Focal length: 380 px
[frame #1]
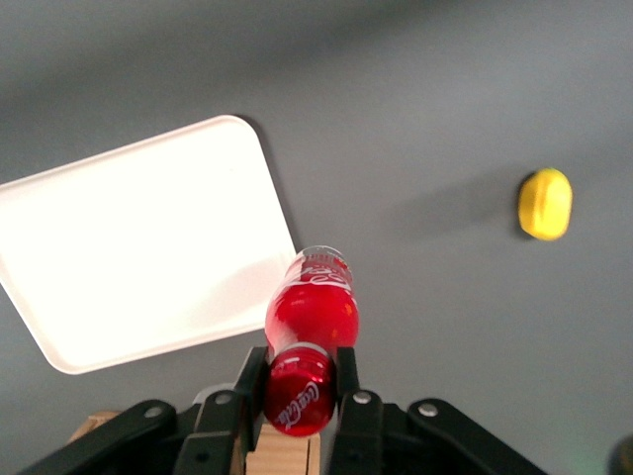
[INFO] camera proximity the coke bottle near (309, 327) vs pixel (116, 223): the coke bottle near (309, 327)
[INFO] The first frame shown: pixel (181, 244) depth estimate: 18.8in
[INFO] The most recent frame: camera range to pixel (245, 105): 16.9in
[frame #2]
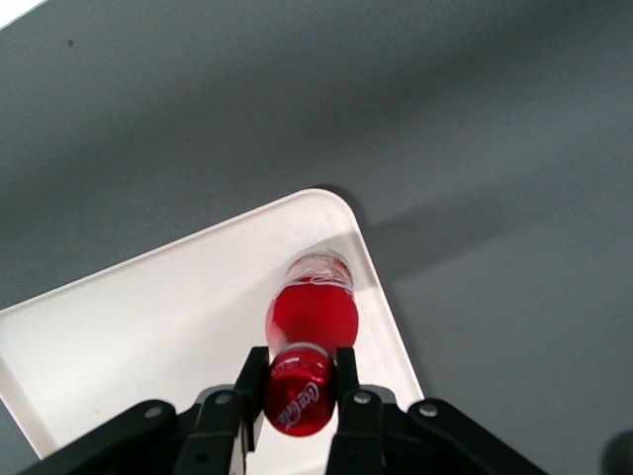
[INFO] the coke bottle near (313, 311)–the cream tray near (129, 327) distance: 9.5in
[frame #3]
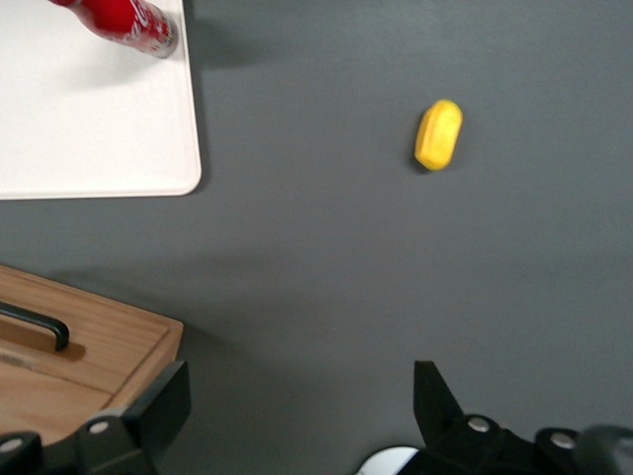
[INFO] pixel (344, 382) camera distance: 23.2in
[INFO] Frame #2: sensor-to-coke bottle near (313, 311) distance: 7.2in
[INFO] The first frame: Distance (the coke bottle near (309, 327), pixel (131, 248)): 15.1in
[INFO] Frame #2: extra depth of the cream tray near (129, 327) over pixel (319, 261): 3.1in
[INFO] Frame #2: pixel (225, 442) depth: 3.4in
